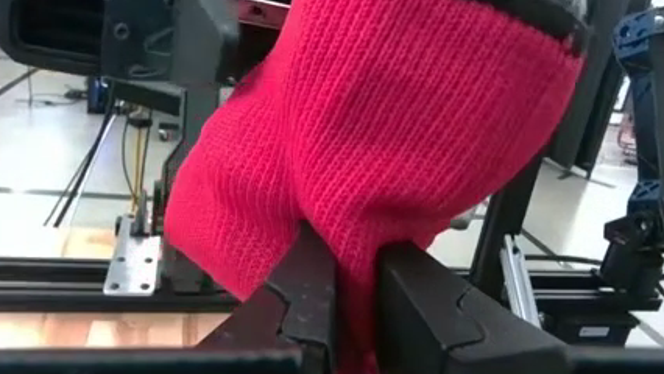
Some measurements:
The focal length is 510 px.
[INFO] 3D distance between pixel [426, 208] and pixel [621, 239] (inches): 29
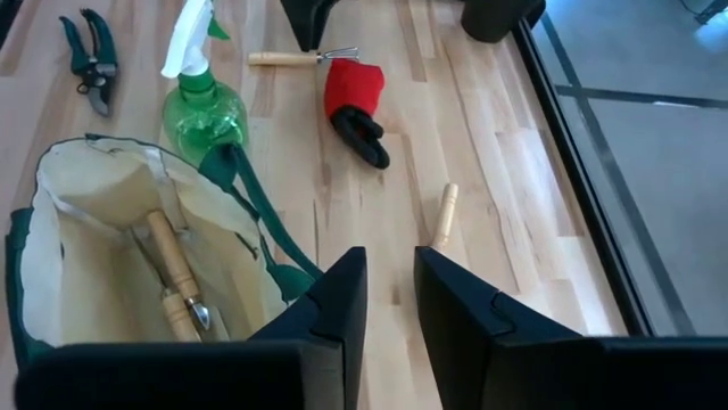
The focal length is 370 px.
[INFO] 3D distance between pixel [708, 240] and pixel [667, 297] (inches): 16
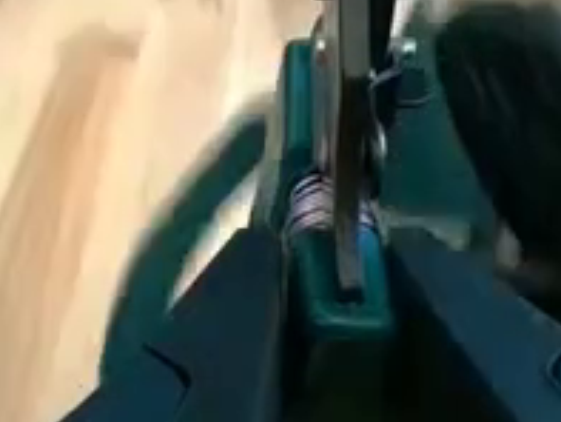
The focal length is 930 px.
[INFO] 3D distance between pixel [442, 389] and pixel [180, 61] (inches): 14
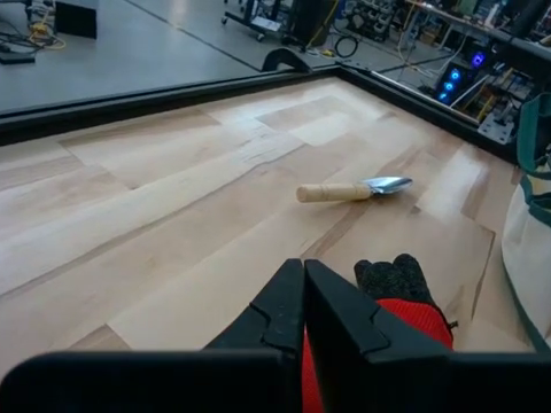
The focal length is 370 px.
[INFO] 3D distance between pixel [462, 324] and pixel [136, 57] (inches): 127
